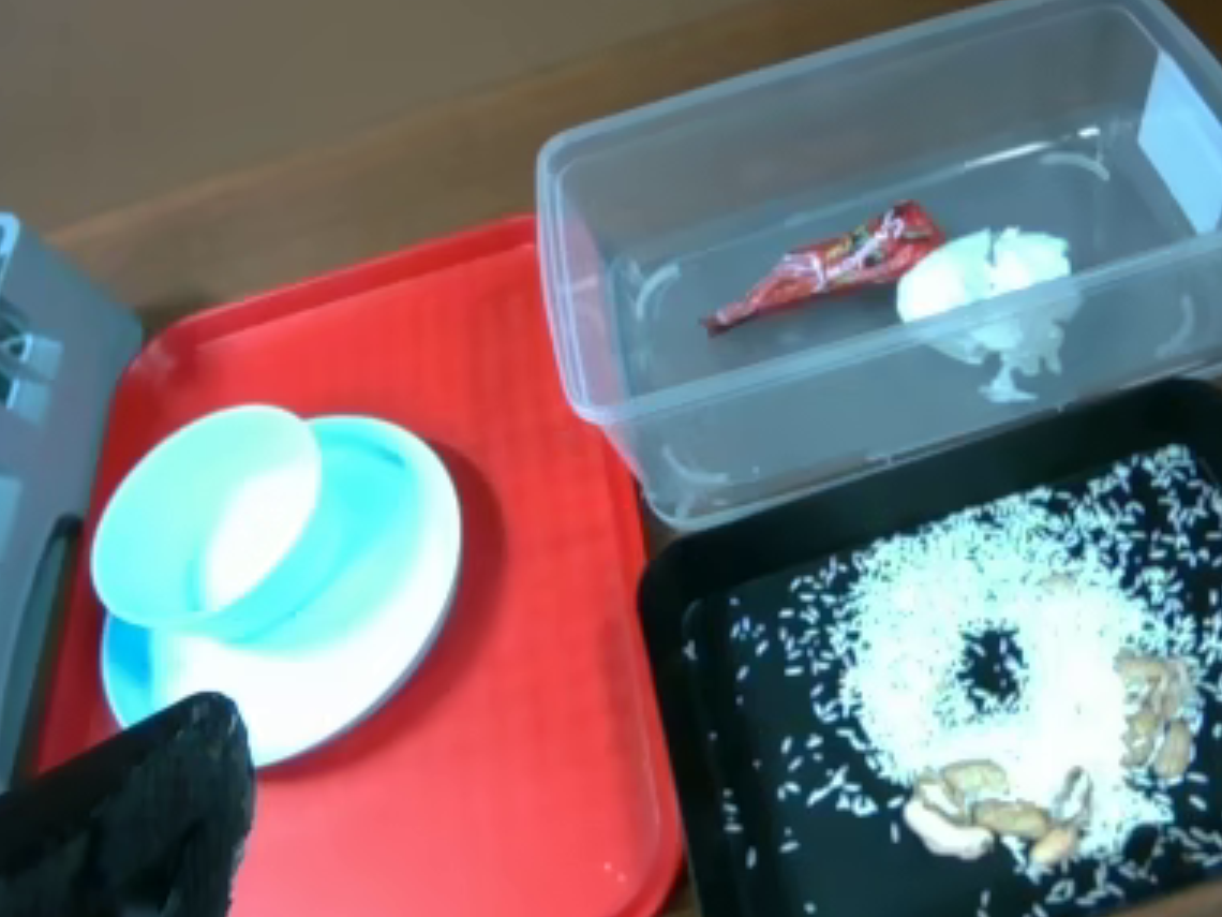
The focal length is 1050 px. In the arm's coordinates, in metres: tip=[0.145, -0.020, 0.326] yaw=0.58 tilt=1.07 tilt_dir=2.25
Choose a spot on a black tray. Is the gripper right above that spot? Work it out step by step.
Black tray: pixel (863, 870)
Going straight down, the gripper lands: below the picture
Gap right in the picture: about -0.018 m
Gap up in the picture: about 0.053 m
Picture right, in the arm's axes = (cos(yaw), sin(yaw)) = (cos(0.58), sin(0.58)) = (0.836, 0.548)
Picture up, in the arm's axes = (-sin(yaw), cos(yaw)) = (-0.548, 0.836)
Move = gap right * picture right + gap up * picture up = -0.018 * (0.836, 0.548) + 0.053 * (-0.548, 0.836) = (-0.044, 0.034) m
Target = tip + move = (0.145, -0.020) + (-0.044, 0.034) = (0.101, 0.014) m
Length of the move = sqrt((-0.044)^2 + 0.034^2) = 0.056 m
Lined up (within 0.02 m)? 0.056 >= 0.02, so no
